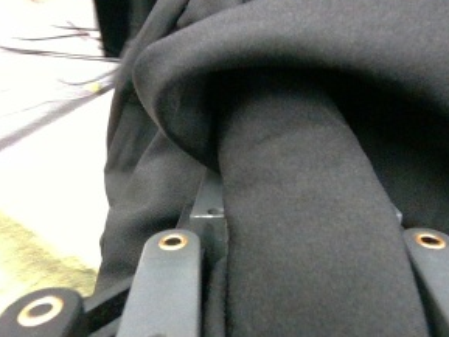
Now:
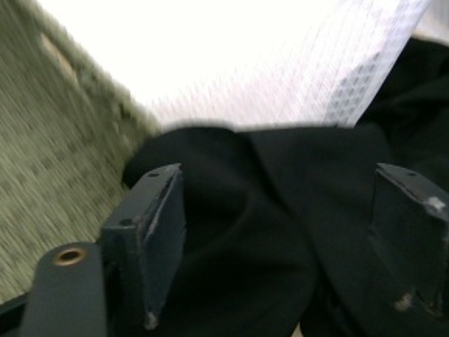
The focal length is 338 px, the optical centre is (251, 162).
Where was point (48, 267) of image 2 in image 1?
on the gripper
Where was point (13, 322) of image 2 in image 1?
on the gripper
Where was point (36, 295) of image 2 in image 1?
on the gripper
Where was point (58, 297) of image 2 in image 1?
on the gripper
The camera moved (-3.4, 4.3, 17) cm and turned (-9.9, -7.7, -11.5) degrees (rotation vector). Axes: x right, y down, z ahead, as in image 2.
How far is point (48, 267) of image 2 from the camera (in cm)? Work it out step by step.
Same point in image 1: it moves with the camera, so can't triangulate
Depth ≈ 6.0 cm
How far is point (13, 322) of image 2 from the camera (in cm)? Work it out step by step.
Same point in image 1: it moves with the camera, so can't triangulate
Depth ≈ 6.1 cm
